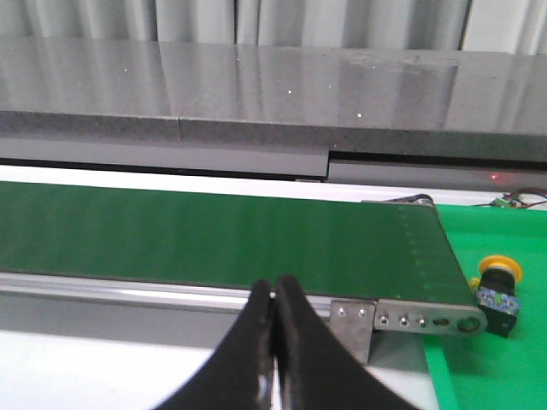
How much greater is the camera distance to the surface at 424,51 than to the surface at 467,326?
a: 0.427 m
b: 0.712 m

b

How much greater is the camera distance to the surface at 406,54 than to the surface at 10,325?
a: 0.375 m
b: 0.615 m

b

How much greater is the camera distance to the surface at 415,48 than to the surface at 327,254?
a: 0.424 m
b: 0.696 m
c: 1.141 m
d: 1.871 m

b

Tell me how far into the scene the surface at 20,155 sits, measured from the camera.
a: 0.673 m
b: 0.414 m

a

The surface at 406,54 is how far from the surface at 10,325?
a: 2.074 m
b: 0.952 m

b

